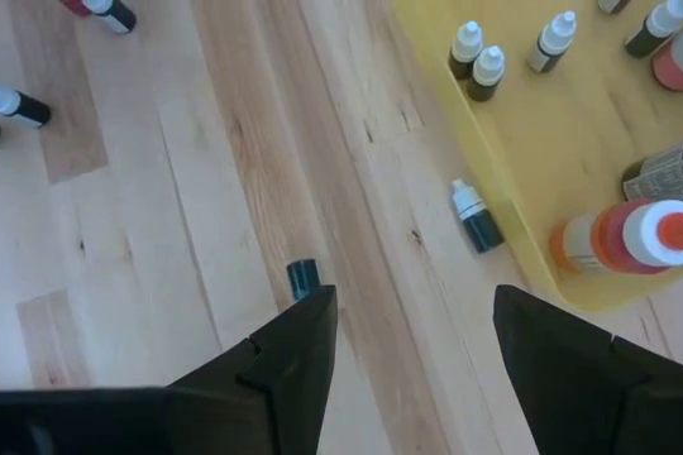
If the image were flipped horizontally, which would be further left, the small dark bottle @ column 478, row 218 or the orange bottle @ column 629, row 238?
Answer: the orange bottle
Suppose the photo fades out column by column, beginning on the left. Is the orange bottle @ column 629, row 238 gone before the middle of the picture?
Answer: no
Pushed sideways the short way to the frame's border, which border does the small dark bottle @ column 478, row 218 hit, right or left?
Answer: right
